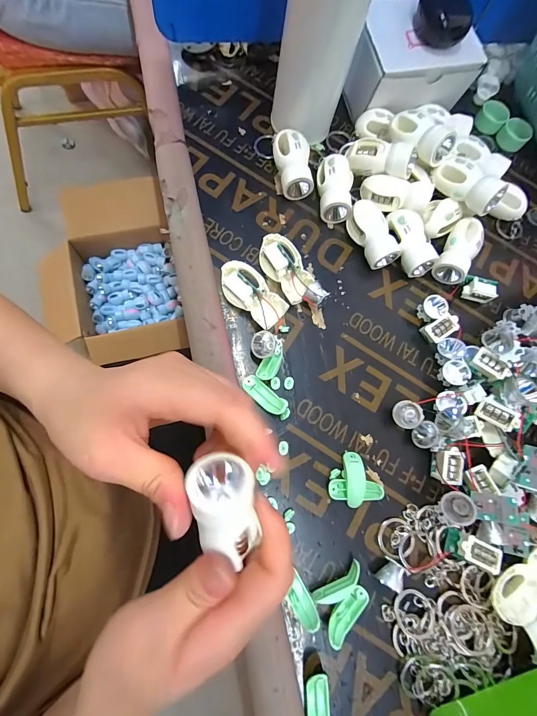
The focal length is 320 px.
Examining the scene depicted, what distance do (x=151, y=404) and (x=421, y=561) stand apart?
0.812 feet

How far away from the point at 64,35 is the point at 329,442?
38.41 inches

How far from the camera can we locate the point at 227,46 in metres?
0.34

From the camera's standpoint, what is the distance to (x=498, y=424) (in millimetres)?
252

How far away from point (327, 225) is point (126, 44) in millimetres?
759

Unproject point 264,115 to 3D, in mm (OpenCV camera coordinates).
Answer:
(-4, -264, 344)

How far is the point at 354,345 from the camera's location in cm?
29.4

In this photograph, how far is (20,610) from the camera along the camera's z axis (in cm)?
23.6

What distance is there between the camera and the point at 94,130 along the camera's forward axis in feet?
3.51

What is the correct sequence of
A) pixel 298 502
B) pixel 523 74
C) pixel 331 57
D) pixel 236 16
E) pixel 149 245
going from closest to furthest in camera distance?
pixel 298 502 → pixel 331 57 → pixel 236 16 → pixel 523 74 → pixel 149 245

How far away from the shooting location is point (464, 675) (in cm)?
22.9

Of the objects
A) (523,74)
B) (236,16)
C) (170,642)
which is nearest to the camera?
(170,642)

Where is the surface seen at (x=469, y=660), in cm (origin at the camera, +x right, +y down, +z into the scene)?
(14.8, 22.2, 23.2)

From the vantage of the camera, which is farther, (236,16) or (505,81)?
(505,81)

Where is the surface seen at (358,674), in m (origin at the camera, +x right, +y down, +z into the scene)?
(0.065, 0.229, 0.229)

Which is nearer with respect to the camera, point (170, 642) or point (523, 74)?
point (170, 642)

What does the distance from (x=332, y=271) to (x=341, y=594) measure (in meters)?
0.27

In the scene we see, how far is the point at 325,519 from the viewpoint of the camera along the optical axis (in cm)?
25.4

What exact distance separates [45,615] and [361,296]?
0.37 m

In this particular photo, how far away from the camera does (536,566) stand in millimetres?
248

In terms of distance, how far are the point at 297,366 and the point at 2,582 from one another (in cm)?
27.8

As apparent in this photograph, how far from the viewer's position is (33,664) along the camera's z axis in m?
0.24

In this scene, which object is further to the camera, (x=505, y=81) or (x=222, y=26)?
(x=505, y=81)
